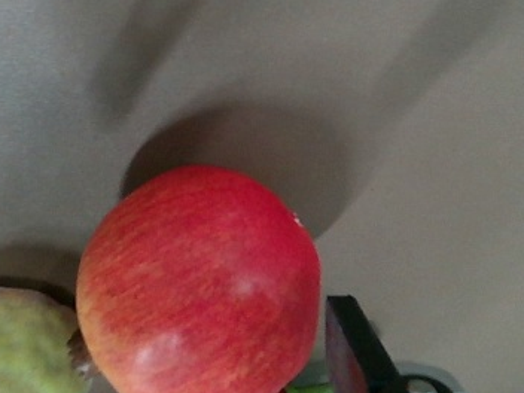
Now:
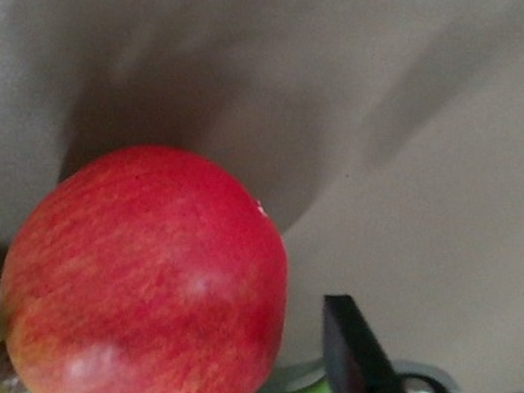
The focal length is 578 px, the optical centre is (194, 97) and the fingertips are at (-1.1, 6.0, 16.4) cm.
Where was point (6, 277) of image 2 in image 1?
[83, 278]
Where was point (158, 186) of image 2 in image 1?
[211, 202]
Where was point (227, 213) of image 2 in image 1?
[269, 225]
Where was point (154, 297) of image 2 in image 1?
[211, 296]
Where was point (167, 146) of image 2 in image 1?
[216, 166]
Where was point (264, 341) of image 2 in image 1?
[302, 333]
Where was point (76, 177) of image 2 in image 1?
[139, 193]
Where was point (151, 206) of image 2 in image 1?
[205, 219]
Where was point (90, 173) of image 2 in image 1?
[151, 190]
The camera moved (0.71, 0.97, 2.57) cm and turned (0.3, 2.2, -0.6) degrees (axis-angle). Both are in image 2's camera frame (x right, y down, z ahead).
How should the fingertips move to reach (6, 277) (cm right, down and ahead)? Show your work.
Match in image 1: (83, 278)
Lens distortion: small
Without the rotation = (83, 278) rotated by (-0.3, -2.2, 0.6) degrees = (58, 282)
Parallax in x = 58 - 6 = 52 px
Pixels from centre = 58 - 194 = -136 px
Depth = (focal length · move right - pixels from centre · move ahead) / parallax = (578 · 0.71 - (-136) · 2.57) / 52 = (410.38 - (-349.52)) / 52 = 759.9 / 52 = 14.6 cm
Right of the camera = (x - centre x) · depth / focal length = (6 - 194) · 14.6 / 578 = -4.7 cm
Down from the camera = (y - centre y) · depth / focal length = (277 - 97) · 14.6 / 578 = 4.5 cm
From the fingertips = (right, down, depth) - fingertips = (-4.7, 4.5, 14.6) - (-1.1, 6.0, 16.4) = (-3.6, -1.5, -1.8) cm
Would closing now pinch that exact spot? maybe
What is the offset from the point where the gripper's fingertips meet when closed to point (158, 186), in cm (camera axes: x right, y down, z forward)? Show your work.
Match in image 1: (211, 202)
Lens distortion: small
Without the rotation = (211, 202) rotated by (-0.3, -2.2, 0.6) degrees = (188, 205)
Parallax in x = 188 - 158 = 30 px
Pixels from centre = 188 - 194 = -6 px
Depth = (focal length · move right - pixels from centre · move ahead) / parallax = (578 · 0.71 - (-6) · 2.57) / 30 = (410.38 - (-15.42)) / 30 = 425.8 / 30 = 14.2 cm
Right of the camera = (x - centre x) · depth / focal length = (158 - 194) · 14.2 / 578 = -0.9 cm
Down from the camera = (y - centre y) · depth / focal length = (186 - 97) · 14.2 / 578 = 2.2 cm
From the fingertips = (right, down, depth) - fingertips = (-0.9, 2.2, 14.2) - (-1.1, 6.0, 16.4) = (0.2, -3.8, -2.2) cm
Would closing now pinch that exact spot? no
